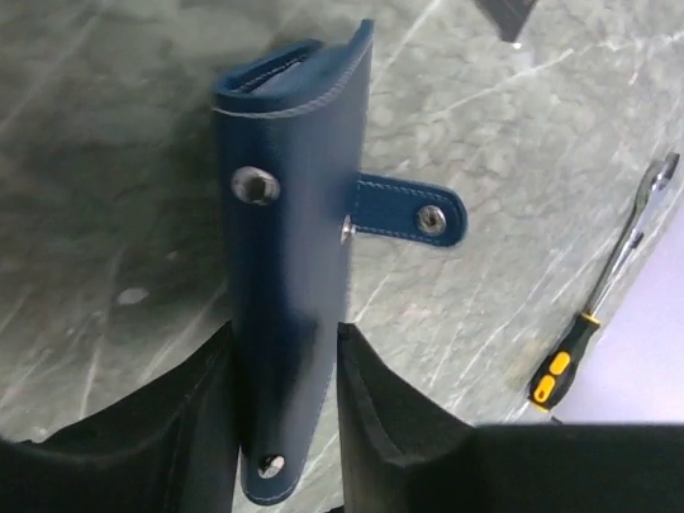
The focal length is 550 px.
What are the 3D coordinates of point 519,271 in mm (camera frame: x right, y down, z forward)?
(104, 9, 330)

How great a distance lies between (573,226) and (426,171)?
0.177 meters

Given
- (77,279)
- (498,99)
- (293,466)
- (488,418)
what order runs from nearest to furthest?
(77,279)
(293,466)
(498,99)
(488,418)

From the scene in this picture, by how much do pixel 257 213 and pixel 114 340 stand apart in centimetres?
7.0

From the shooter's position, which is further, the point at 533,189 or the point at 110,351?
the point at 533,189

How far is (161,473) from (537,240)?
0.300m

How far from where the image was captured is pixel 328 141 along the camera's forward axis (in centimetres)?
12.1

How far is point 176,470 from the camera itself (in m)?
0.068

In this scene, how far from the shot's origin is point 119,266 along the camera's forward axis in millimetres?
142

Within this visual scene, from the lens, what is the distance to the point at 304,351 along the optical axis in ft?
0.469

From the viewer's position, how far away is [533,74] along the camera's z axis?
0.781ft

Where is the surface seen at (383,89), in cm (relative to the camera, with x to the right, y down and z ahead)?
(1.3, -5.4, 18.0)

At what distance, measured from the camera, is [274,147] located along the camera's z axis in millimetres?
105

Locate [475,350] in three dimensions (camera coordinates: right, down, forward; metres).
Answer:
(0.082, 0.058, 0.343)

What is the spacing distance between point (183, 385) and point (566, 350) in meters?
0.409

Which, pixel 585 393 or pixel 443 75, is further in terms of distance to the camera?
pixel 585 393

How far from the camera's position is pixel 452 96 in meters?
0.207

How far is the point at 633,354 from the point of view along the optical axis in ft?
1.870

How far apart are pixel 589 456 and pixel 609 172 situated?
1.187 ft

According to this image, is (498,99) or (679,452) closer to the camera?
(679,452)

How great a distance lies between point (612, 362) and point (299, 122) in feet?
1.875

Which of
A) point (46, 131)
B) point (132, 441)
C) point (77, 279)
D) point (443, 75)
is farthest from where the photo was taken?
point (443, 75)

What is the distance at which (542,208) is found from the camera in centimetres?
30.9
